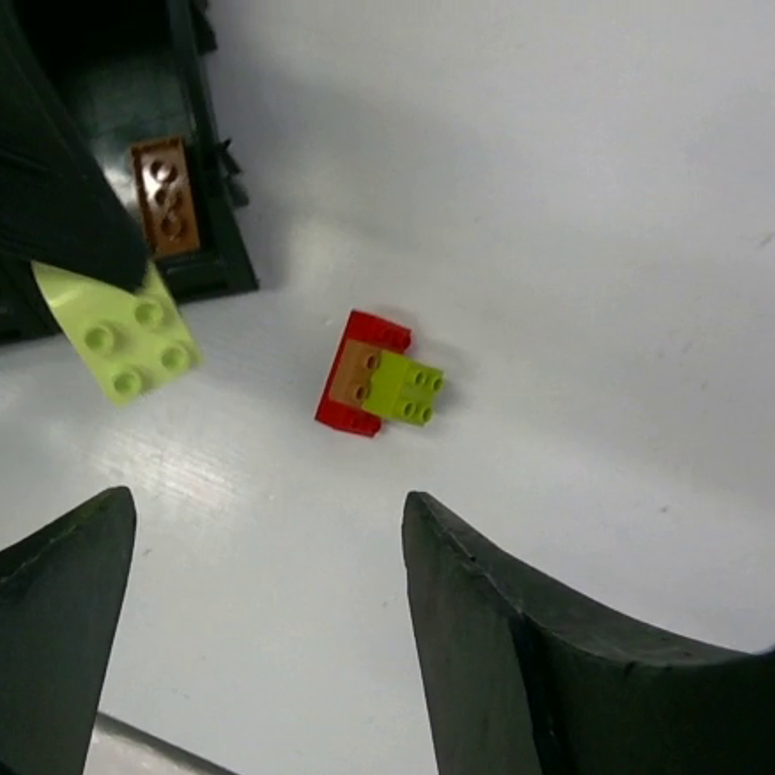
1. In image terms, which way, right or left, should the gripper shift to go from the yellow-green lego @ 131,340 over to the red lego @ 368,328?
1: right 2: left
1: right
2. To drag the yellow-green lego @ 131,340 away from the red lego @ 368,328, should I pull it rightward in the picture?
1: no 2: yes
1: no
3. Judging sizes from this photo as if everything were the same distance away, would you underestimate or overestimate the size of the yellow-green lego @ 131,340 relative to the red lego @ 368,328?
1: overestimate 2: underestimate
1: overestimate
